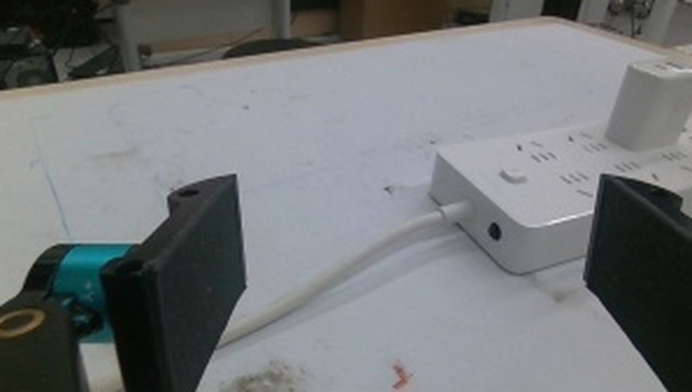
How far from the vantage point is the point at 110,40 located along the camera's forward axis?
255.7cm

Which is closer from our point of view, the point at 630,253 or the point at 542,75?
the point at 630,253

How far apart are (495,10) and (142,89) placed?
7.189ft

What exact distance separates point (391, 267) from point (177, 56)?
2.33 meters

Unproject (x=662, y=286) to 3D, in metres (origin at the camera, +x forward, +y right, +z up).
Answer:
(0.082, 0.054, -0.015)

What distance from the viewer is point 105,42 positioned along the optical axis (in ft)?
8.41

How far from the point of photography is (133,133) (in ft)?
1.18

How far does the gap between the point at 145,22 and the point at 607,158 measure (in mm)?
1799

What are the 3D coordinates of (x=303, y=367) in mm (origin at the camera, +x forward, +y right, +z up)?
(199, -17, -68)

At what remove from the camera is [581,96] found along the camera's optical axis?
46.6cm

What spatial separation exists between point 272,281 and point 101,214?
110 millimetres

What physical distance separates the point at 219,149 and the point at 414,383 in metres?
0.22

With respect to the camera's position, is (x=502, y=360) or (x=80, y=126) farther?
(x=80, y=126)

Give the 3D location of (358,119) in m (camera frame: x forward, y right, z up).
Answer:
(0.397, 0.010, 0.060)

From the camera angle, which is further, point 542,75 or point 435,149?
point 542,75

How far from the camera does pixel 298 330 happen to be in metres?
0.22

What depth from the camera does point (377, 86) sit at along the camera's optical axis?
0.46m

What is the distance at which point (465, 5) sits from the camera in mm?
2943

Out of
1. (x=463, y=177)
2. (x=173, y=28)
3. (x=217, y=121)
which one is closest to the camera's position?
(x=463, y=177)

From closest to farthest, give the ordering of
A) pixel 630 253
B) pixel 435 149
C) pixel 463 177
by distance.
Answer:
pixel 630 253, pixel 463 177, pixel 435 149

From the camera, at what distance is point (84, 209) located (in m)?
0.28

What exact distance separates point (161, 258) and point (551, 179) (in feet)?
0.80

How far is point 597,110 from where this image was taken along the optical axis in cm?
43.9
